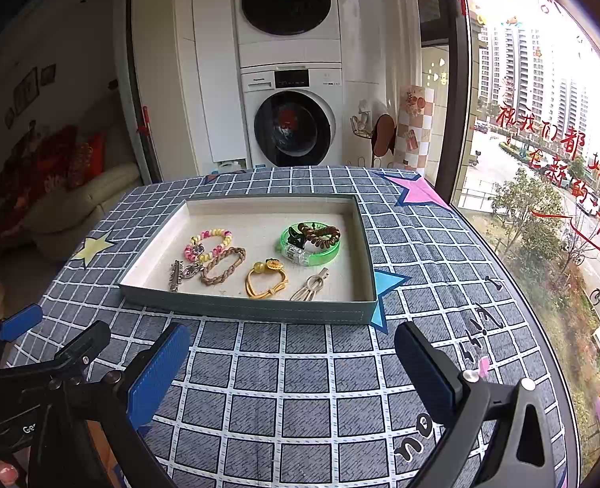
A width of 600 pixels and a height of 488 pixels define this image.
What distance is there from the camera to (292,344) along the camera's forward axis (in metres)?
0.211

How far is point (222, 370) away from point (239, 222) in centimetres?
23.6

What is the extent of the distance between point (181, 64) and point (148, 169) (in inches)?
24.39

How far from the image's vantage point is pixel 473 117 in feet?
2.795

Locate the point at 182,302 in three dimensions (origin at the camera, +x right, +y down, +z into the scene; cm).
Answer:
(-12.0, 5.9, 22.5)

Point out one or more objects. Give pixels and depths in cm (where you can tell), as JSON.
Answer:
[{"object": "braided brown band", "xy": [223, 264]}, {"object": "silver clip", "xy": [175, 275], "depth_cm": 27.3}, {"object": "yellow hair tie", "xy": [266, 279]}, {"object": "large window", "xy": [536, 162]}, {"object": "shallow grey-green tray", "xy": [254, 307], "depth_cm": 21.7}, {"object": "beige clip", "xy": [313, 285], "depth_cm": 25.9}]

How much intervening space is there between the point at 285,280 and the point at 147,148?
128.4 cm

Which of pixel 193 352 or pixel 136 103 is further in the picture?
pixel 136 103

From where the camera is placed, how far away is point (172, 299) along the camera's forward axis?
22.4cm

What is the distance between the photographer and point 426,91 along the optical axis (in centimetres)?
79.9

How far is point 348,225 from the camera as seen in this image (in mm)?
355

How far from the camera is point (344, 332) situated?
0.219 m

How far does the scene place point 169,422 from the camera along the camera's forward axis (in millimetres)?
142

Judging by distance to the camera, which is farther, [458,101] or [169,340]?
[458,101]

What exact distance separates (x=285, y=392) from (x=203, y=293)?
5.78 inches

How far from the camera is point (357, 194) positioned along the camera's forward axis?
441 mm

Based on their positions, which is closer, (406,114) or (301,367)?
(301,367)

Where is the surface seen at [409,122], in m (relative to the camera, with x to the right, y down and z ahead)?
(0.492, -0.545, 0.914)
